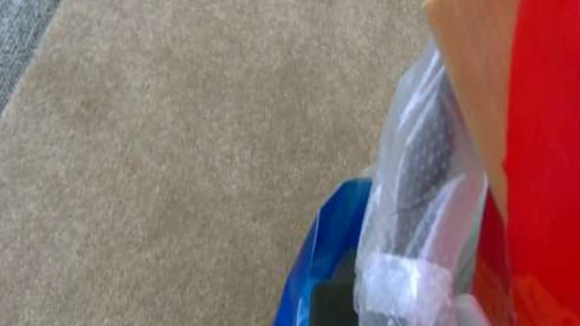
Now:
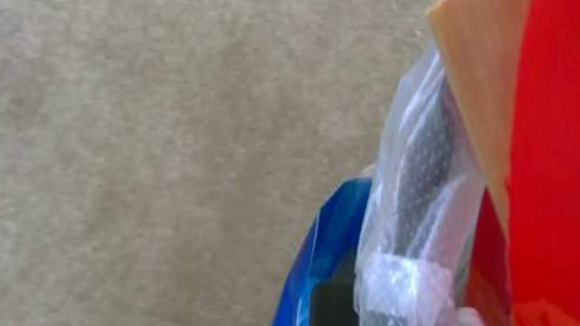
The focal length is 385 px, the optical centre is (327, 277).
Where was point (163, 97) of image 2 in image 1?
[222, 111]
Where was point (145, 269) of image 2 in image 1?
[204, 280]
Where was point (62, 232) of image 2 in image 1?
[126, 236]
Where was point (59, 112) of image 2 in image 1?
[124, 118]
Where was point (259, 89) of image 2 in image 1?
[314, 111]
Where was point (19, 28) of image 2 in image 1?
[89, 33]
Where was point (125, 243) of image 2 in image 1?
[185, 253]
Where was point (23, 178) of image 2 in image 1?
[91, 181]
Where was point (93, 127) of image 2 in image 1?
[156, 136]
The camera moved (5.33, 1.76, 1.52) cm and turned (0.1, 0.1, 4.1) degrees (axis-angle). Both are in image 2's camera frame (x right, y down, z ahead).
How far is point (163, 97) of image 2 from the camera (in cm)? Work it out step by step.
Same point in image 1: (222, 111)
Lens distortion: small, but non-square pixels can throw off triangulation
Estimated depth ≈ 43.7 cm
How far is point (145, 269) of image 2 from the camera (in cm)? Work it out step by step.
Same point in image 1: (204, 280)
Lens distortion: small
Without the rotation = (204, 280) rotated by (-0.1, -0.1, -4.1) degrees = (204, 289)
Disparity in x = 204 − 145 = 59 px
Pixels from centre = 204 − 327 = -123 px
Depth = (focal length × move right − pixels from centre × move ahead) / disparity = (385 × 5.33 − (-123) × 1.52) / 59 = (2052.05 − (-186.96)) / 59 = 2239.01 / 59 = 37.9 cm
